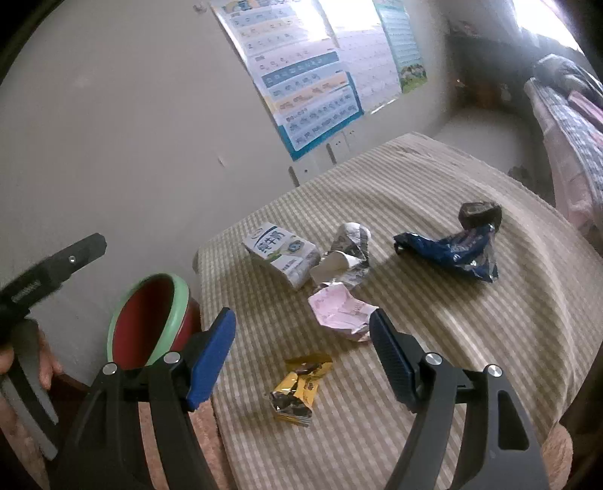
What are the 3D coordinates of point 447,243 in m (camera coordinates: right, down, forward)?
(0.156, -0.012, 0.212)

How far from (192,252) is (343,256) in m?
0.489

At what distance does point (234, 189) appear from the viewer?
23.51 inches

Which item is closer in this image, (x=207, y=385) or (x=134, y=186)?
(x=207, y=385)

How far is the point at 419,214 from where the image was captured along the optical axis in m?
0.286

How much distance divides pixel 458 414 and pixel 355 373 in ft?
0.358

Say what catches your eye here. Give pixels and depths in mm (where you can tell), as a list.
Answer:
- pink wrapper (341, 310): 212 mm
- crumpled paper cup (348, 252)
- blue wrapper (452, 252): 195 mm
- white wall (132, 132): 362 mm
- yellow wrapper (297, 388): 175 mm
- milk carton (280, 252): 284 mm

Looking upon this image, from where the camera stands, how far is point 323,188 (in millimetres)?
410

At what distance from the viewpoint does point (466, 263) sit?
0.615ft

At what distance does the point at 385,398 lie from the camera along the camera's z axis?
16.8 centimetres

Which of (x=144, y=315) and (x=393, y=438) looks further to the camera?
(x=144, y=315)

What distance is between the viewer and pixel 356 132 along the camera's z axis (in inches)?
31.25

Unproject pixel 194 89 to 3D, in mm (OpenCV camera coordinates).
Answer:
(-255, -393, 407)

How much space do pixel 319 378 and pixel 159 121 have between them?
578mm

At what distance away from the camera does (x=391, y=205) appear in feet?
1.046

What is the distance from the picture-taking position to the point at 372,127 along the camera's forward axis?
836mm

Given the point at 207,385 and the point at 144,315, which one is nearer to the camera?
the point at 207,385

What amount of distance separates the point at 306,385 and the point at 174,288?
0.266 m
